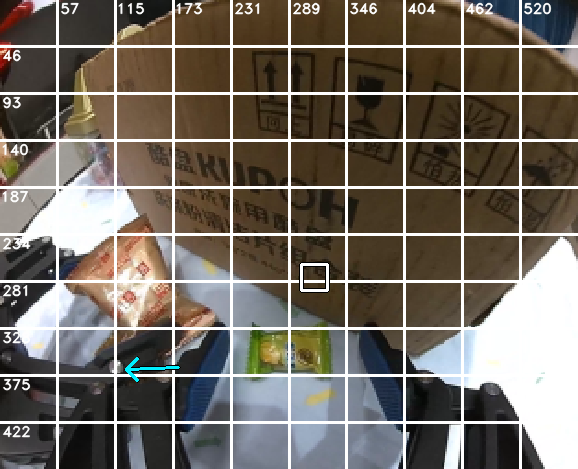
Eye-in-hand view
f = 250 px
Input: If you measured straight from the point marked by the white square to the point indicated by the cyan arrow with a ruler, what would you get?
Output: About 3.9 inches
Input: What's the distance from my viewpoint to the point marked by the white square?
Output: About 4.4 inches
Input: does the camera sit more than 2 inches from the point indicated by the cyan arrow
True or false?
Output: True
